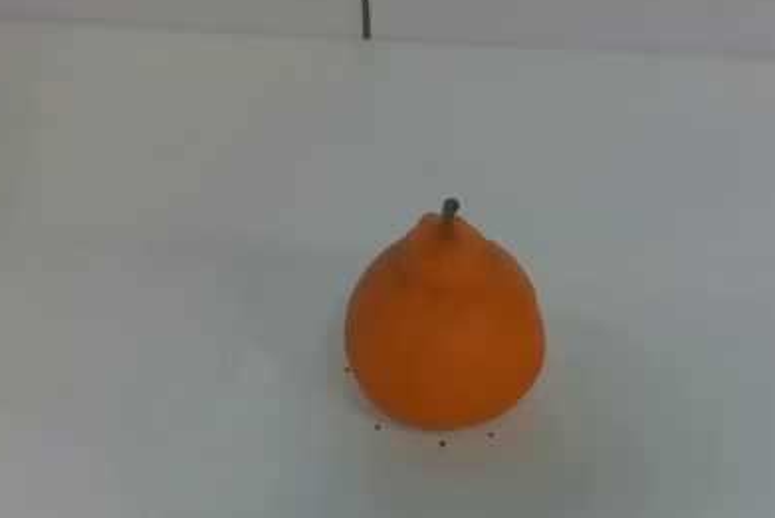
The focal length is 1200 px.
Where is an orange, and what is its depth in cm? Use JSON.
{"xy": [444, 334], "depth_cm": 44.3}
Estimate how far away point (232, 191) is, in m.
0.590
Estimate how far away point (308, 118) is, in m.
0.633
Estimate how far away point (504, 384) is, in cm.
46.0
